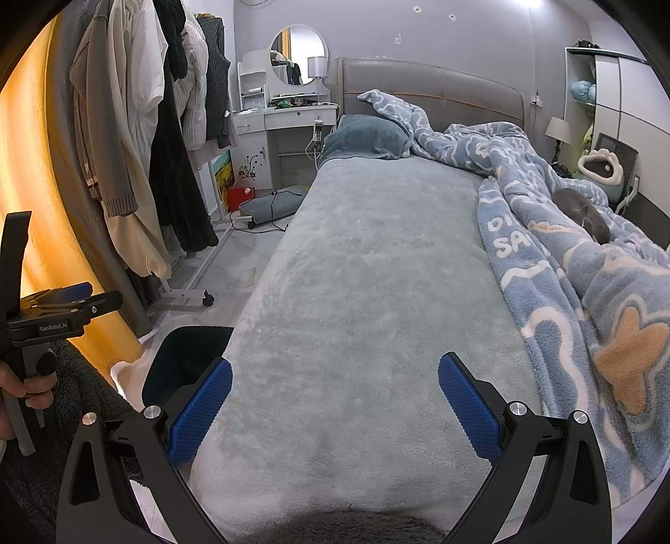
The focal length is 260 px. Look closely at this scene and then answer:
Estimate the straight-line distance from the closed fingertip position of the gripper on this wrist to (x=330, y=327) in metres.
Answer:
0.16

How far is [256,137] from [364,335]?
1.73m

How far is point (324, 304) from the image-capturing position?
319 mm

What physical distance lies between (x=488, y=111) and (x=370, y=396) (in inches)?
82.29

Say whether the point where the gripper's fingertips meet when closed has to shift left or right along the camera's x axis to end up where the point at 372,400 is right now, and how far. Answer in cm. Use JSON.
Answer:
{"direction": "right", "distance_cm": 3.4}

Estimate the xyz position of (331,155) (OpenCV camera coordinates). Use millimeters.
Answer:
(-9, -559, 1051)

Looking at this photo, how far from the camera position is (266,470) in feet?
0.52

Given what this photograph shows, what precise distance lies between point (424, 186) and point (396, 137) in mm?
492

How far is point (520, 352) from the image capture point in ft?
0.78

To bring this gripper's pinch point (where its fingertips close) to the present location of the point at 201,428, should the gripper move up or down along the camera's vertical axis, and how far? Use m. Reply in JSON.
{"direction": "down", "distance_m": 0.019}

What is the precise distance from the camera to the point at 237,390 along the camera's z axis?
0.23 meters

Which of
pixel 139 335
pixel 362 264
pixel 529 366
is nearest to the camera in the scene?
pixel 529 366

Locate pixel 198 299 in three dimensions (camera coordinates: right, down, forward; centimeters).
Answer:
(-57.5, 7.8, 99.0)

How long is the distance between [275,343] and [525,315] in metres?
0.32

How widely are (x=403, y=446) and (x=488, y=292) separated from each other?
255mm

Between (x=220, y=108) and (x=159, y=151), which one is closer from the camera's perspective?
(x=159, y=151)

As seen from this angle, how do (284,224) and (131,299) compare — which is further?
(284,224)

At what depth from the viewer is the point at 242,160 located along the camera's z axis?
1623 mm

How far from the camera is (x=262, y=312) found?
1.052 ft

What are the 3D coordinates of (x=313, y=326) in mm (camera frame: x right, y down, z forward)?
(-22, 51, 291)

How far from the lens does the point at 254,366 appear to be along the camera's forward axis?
0.25 m

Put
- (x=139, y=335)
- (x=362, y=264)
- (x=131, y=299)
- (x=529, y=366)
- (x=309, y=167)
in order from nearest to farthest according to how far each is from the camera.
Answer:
(x=529, y=366), (x=362, y=264), (x=131, y=299), (x=139, y=335), (x=309, y=167)

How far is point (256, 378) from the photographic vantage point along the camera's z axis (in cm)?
23.6

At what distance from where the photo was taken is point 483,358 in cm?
24.0

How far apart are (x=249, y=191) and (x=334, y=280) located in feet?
5.20

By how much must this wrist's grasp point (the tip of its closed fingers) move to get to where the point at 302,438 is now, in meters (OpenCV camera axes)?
(-0.027, 0.094, 0.055)
